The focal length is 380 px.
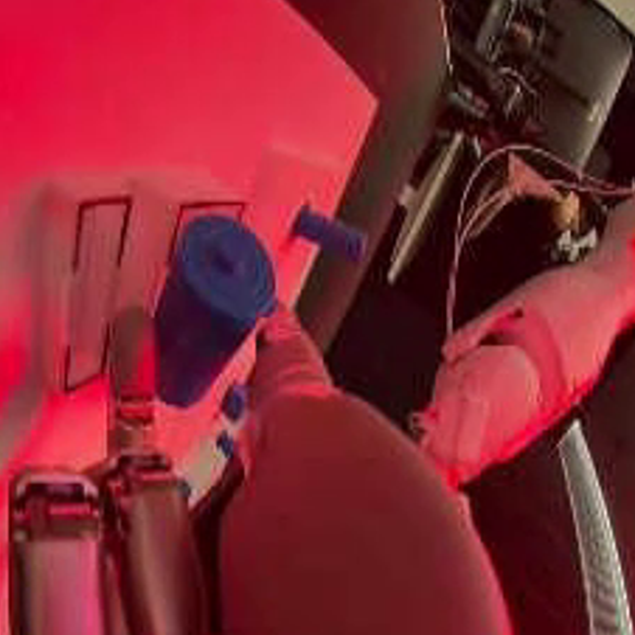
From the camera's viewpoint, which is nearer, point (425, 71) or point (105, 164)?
point (105, 164)

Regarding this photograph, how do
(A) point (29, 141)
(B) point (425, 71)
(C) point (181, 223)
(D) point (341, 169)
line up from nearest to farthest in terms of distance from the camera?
(A) point (29, 141), (C) point (181, 223), (D) point (341, 169), (B) point (425, 71)

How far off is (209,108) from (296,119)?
75mm

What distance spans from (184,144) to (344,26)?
127mm

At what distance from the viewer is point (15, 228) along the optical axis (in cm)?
7.8

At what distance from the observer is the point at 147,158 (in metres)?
0.115

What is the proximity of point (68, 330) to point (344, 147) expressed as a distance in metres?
0.237

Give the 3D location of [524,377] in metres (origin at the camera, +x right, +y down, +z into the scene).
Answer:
(0.205, 0.037, 0.357)

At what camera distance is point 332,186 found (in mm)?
305

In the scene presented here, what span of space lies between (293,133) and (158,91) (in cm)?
10.4

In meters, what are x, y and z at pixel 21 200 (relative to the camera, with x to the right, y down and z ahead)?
(-0.072, -0.028, 0.076)

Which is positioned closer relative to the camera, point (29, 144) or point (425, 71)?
point (29, 144)

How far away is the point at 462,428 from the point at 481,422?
20mm

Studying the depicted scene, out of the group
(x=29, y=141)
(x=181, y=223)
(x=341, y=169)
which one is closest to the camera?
(x=29, y=141)

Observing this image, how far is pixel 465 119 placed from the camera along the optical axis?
0.652 metres

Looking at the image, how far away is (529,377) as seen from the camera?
14.11 inches

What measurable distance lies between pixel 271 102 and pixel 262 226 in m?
0.060

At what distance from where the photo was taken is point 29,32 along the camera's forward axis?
0.062 metres

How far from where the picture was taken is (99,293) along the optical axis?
10.2 cm

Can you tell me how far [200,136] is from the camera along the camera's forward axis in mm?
135

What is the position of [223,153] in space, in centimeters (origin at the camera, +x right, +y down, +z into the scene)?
(-3.6, -5.6, 15.3)

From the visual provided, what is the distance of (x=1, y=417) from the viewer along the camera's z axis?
0.092 metres
